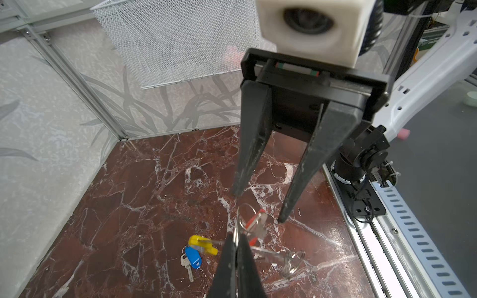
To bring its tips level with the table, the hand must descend 28 centimeters.
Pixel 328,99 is 32 centimeters above the table.
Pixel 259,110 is 31 centimeters above the table.
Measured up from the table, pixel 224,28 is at 27 centimeters.
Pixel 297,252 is 0 centimeters above the table.
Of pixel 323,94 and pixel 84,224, pixel 84,224 is lower.
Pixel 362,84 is 32 centimeters above the table.
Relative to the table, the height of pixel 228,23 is 28 centimeters.
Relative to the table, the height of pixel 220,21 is 28 centimeters.
